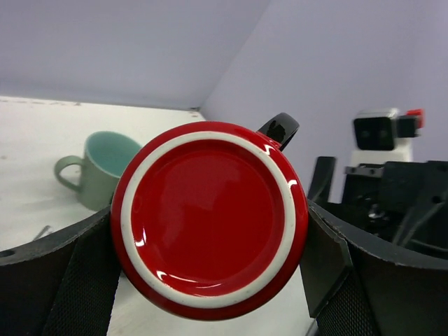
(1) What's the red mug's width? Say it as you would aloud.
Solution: eight centimetres
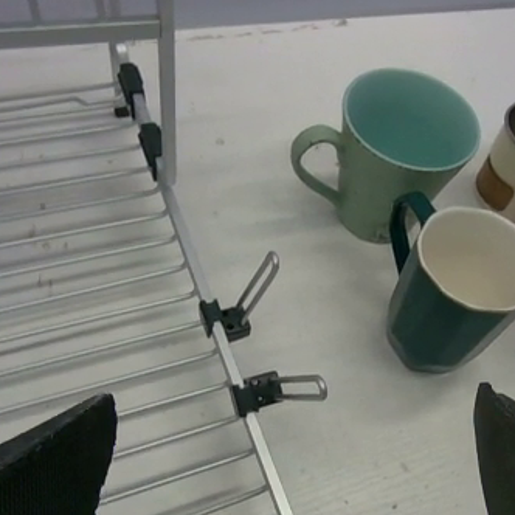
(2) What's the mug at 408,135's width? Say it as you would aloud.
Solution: thirteen centimetres
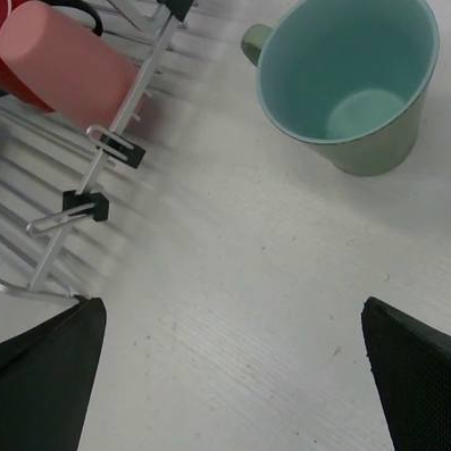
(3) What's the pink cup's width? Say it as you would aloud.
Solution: seven centimetres
